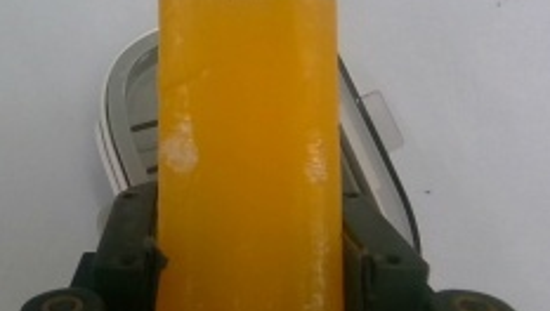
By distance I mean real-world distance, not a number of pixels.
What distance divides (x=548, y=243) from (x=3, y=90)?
0.815 ft

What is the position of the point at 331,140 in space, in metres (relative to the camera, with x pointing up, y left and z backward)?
(0.002, -0.009, -0.090)

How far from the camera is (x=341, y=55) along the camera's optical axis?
24.7cm

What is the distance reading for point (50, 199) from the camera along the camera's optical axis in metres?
0.206

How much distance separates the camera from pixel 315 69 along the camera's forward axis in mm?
90

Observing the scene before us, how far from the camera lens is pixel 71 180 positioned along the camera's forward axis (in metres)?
0.210

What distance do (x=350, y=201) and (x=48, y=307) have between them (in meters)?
0.058

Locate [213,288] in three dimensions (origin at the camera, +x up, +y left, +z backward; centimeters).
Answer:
(-2.2, 1.0, -8.1)

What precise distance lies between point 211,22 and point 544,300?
0.683 feet

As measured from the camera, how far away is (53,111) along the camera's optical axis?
216 mm

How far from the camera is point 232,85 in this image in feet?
0.289

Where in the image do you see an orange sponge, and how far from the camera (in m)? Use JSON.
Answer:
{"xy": [249, 220], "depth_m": 0.084}

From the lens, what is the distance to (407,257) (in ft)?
0.264

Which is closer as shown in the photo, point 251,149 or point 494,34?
point 251,149

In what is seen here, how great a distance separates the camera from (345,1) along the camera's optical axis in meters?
0.255

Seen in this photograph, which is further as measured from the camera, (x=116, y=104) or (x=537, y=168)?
(x=537, y=168)

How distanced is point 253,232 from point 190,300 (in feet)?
0.050

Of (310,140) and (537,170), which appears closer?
(310,140)
